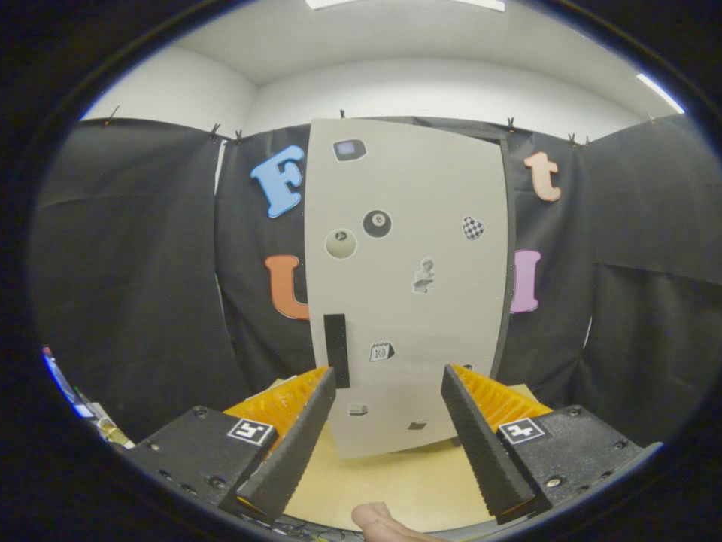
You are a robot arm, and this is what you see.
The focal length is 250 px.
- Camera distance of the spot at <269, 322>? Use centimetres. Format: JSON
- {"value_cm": 97.7}
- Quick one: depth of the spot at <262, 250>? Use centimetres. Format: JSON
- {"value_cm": 96.5}
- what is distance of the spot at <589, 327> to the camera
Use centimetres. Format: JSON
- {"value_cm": 81.7}
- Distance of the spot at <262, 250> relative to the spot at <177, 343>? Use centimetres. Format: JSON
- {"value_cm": 57.2}
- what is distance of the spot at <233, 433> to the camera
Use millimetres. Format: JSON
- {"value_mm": 62}
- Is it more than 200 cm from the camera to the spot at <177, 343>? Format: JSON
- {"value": false}
